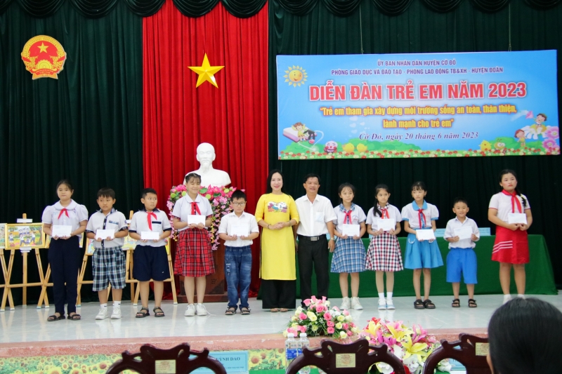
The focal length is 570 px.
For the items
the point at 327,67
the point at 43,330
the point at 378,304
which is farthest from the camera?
the point at 327,67

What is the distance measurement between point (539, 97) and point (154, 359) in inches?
253

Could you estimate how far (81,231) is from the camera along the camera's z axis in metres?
5.41

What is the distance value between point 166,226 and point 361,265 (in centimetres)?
194

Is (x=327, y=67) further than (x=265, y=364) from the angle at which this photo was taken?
Yes

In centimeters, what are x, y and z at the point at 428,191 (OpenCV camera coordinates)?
(181, 6, 707)

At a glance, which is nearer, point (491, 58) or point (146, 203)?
point (146, 203)

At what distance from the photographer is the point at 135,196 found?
22.6 ft

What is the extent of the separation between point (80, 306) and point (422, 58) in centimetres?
494

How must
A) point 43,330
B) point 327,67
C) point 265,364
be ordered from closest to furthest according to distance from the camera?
point 265,364, point 43,330, point 327,67

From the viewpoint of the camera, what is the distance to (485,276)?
6.51 metres

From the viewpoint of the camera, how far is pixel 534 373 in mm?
1025

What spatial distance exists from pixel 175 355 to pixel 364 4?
19.9 ft

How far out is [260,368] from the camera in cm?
348

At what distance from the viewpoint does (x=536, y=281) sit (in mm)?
6504

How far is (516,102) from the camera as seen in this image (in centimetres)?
696

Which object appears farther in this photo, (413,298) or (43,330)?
(413,298)

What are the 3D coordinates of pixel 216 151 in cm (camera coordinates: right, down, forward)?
(-78, -42, 689)

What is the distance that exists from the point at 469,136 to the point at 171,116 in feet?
11.8

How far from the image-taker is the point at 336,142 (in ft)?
22.4

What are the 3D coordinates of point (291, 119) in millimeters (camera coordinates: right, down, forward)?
(130, -803, 6832)

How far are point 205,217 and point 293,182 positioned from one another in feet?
5.94

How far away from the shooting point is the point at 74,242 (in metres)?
5.42
